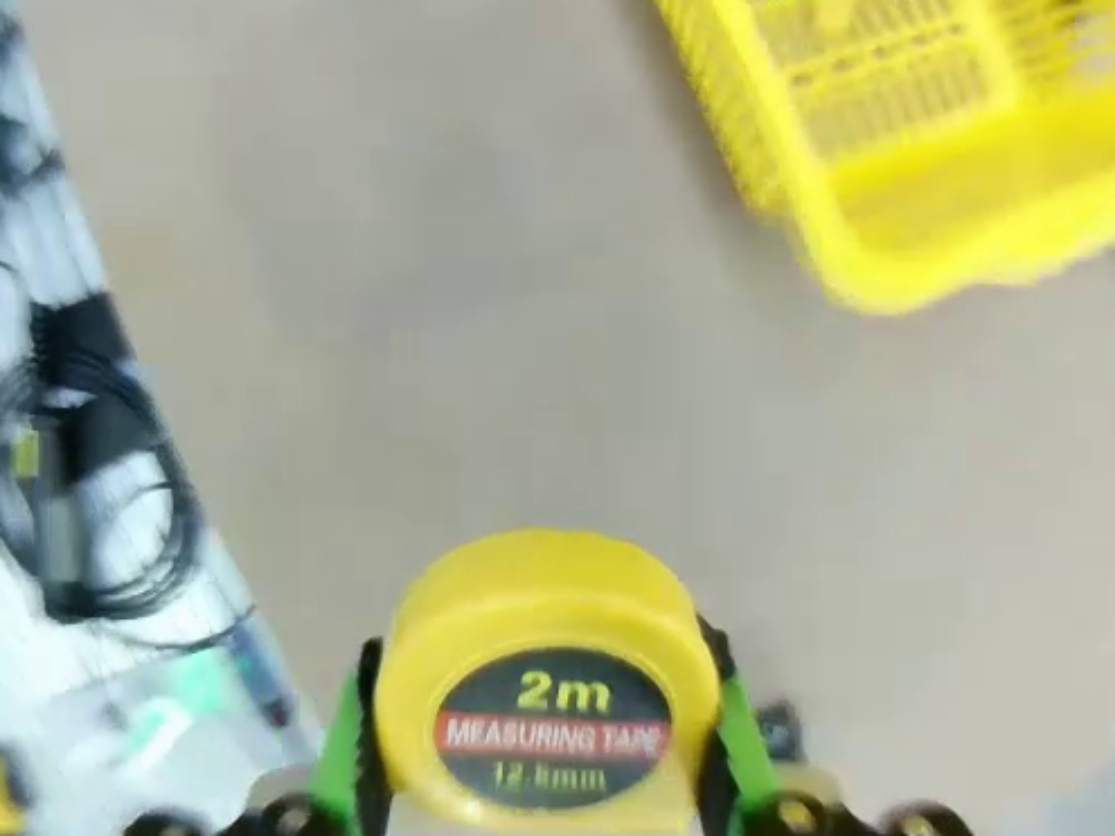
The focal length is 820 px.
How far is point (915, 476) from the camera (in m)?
0.450
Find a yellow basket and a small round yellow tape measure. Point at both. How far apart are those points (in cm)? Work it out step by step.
Yellow basket: pixel (1032, 86), depth ≈ 37.4 cm
Small round yellow tape measure: pixel (546, 695), depth ≈ 11.7 cm
Gap across the image ≈ 37.7 cm
Depth gap = 37.4 − 11.7 = 25.7 cm
Straight-line distance = √(gap across the image² + depth gap²) = √(37.7² + 25.7²) = 45.6 cm
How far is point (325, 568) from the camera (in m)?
0.471
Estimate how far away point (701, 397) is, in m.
0.443
